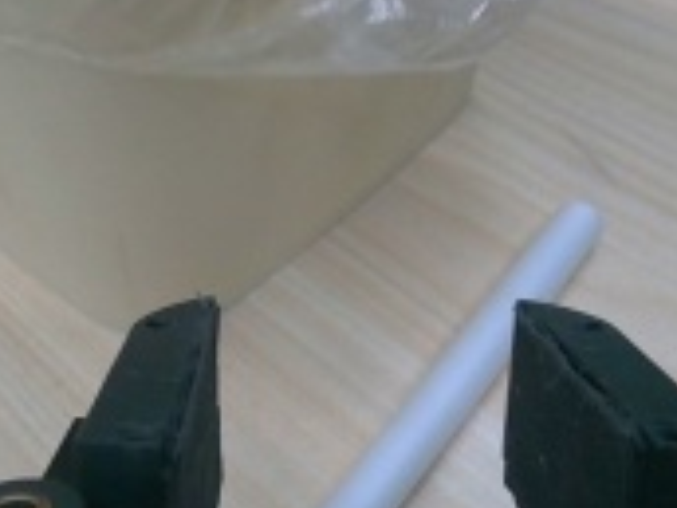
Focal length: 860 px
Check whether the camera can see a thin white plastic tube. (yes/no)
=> yes
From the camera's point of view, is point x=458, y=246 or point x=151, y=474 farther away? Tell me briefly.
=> That would be point x=458, y=246.
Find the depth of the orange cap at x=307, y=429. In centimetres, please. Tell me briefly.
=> I can't find the orange cap in this picture.
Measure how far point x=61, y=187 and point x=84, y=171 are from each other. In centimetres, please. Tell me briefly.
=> Around 1.0 cm.
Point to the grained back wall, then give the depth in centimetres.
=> I don't see any grained back wall in this image.
